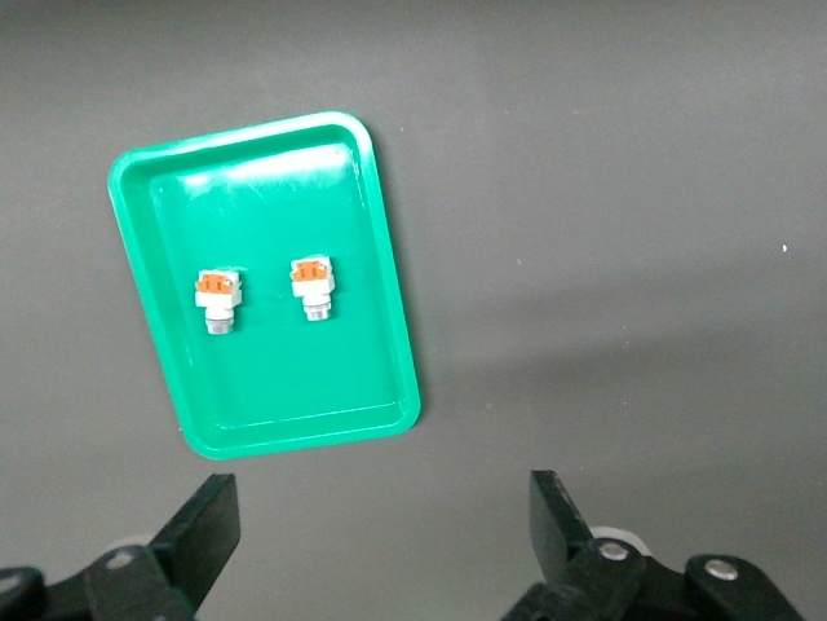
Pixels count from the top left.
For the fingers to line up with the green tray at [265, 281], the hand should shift 15 cm left.
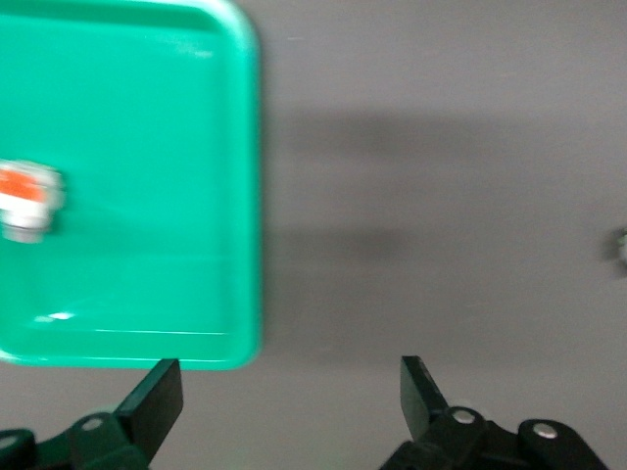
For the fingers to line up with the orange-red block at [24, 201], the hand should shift 22 cm left.
